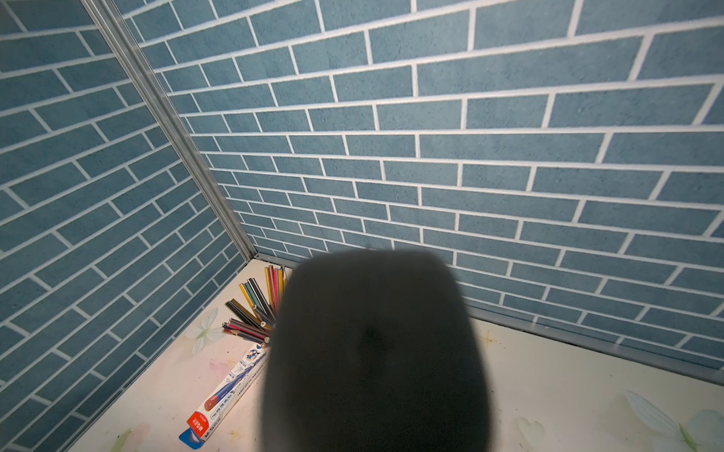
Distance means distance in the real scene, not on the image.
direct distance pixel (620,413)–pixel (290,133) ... 26 inches
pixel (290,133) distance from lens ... 19 inches
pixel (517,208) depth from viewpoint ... 15 inches
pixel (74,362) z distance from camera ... 20 inches
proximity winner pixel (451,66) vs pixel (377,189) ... pixel (451,66)
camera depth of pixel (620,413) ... 14 inches
